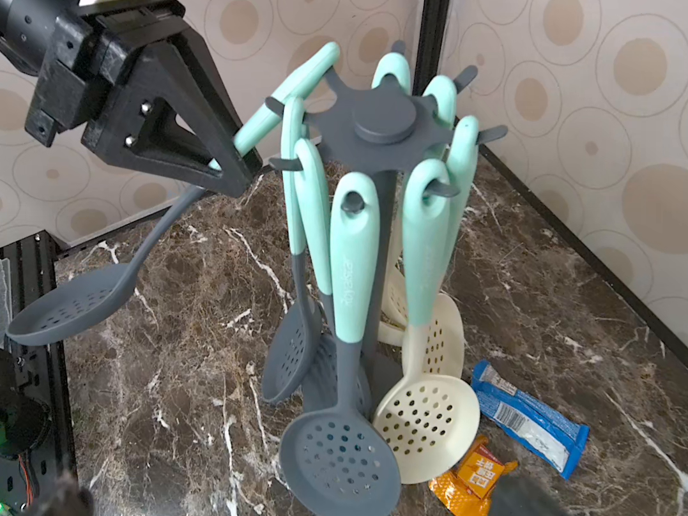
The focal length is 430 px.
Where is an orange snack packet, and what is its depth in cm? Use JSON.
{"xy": [461, 486], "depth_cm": 44.9}
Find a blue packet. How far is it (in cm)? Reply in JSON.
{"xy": [550, 436], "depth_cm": 45.7}
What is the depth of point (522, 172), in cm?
69.1
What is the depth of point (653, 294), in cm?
55.5
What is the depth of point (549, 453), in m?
0.453
